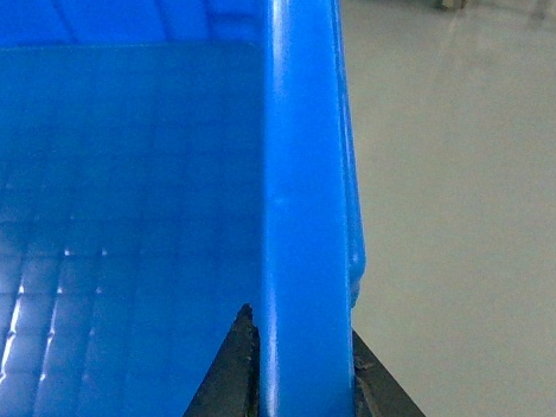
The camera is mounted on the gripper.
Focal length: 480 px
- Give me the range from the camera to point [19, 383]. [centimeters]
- 22.2 cm.
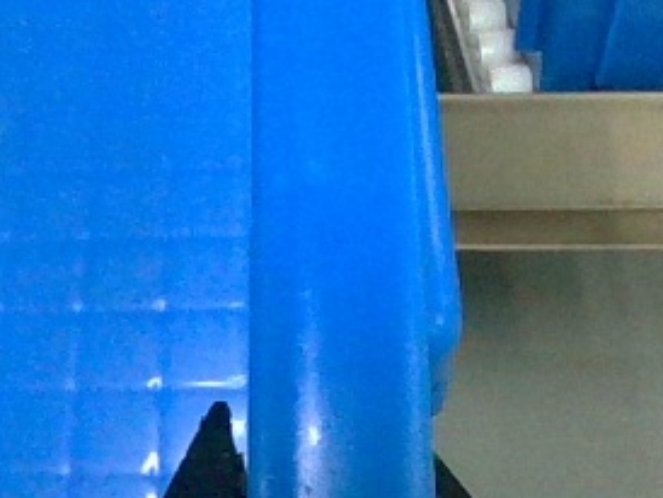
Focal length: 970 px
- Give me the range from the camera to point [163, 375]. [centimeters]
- 24.3 cm.
